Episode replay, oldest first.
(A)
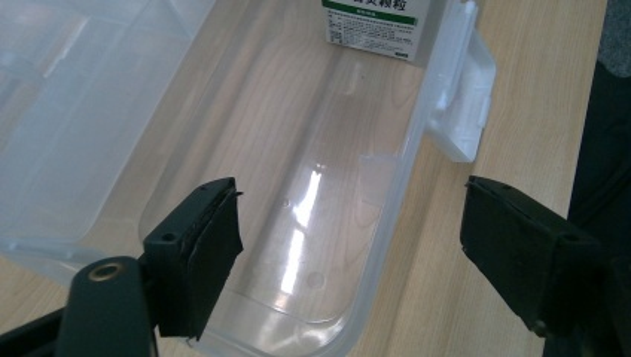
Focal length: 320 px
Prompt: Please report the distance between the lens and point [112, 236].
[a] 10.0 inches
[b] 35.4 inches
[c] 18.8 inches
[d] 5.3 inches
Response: a

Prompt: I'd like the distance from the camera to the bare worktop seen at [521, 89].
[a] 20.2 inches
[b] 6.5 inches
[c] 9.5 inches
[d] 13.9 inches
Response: c

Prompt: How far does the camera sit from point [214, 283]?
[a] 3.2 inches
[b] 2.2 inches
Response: a

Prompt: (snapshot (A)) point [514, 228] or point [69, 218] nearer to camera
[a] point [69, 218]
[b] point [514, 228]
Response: b

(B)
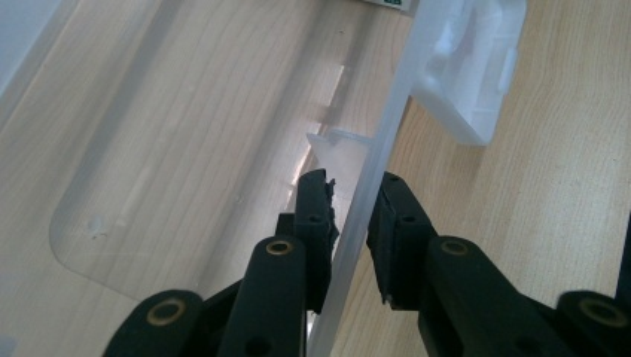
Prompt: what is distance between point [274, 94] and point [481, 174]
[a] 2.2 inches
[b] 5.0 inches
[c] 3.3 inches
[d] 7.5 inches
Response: b

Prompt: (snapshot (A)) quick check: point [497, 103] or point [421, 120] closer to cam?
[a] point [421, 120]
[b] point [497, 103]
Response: a

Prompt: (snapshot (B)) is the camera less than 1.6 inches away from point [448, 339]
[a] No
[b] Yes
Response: a

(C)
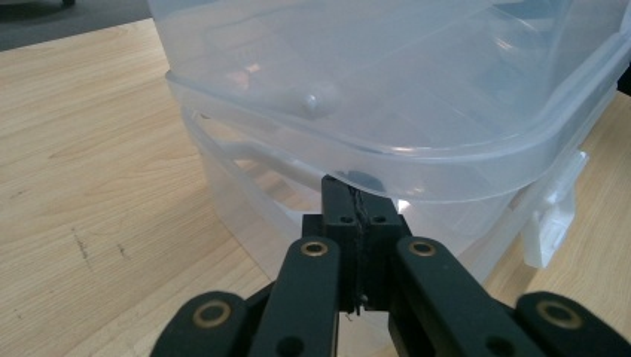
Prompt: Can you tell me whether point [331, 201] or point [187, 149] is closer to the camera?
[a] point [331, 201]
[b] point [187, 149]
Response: a

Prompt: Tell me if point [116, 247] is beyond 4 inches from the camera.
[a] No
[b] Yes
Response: b

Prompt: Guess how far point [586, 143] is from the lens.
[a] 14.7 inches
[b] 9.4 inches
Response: a

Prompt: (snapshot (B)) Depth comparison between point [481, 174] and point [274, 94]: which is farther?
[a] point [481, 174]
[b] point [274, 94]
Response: b

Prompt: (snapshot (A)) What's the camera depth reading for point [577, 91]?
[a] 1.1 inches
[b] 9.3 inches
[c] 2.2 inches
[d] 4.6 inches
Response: b

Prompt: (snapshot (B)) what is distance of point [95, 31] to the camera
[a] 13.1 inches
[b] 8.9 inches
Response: b

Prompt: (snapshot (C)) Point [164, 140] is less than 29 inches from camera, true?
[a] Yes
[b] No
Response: a

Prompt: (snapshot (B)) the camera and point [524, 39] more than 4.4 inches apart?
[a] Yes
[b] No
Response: a

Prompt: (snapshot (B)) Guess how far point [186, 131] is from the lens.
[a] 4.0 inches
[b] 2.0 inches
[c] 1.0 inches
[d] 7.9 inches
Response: d

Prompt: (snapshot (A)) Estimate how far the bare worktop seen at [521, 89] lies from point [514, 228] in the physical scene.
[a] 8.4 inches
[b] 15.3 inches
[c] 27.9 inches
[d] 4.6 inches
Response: a

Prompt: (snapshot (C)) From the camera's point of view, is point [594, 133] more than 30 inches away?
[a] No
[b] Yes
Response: a

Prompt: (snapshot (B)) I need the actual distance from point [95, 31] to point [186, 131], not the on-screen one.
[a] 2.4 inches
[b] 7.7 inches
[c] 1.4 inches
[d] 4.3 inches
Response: d

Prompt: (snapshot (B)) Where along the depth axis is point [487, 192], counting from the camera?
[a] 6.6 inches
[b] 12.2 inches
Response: a

